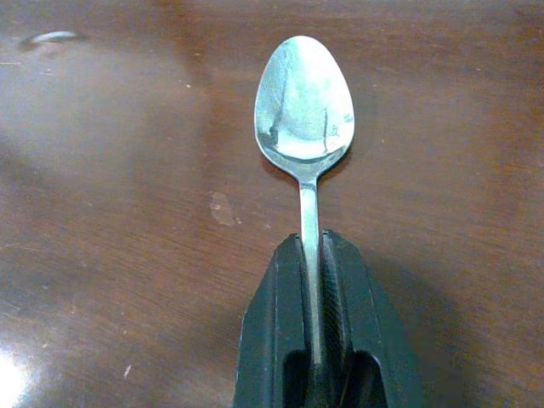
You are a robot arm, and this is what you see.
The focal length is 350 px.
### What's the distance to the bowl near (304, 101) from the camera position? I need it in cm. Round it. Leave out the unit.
13

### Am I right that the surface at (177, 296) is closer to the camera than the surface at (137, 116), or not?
Yep

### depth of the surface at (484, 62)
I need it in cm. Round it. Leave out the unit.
15

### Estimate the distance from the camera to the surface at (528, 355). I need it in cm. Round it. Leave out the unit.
9

